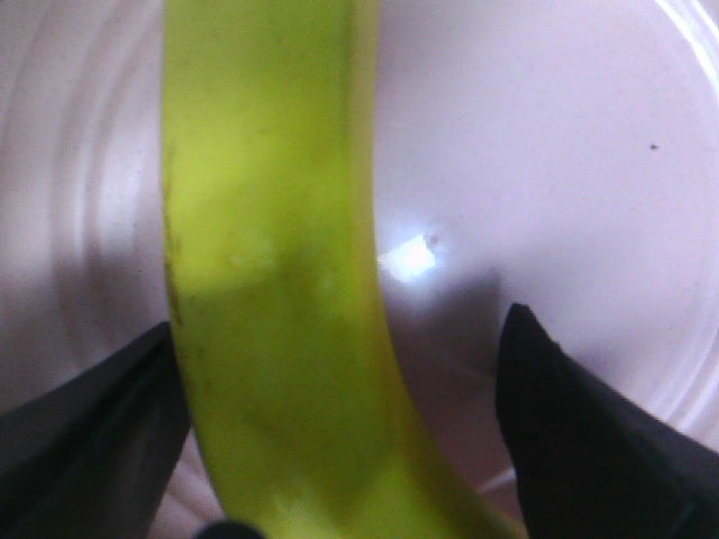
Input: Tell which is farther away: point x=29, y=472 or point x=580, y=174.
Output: point x=580, y=174
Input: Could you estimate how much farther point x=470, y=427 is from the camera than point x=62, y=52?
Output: 3 cm
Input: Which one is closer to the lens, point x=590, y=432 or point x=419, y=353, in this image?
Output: point x=590, y=432
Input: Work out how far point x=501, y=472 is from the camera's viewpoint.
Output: 14 cm
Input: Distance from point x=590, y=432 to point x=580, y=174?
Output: 7 cm
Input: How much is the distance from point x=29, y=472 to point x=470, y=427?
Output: 10 cm
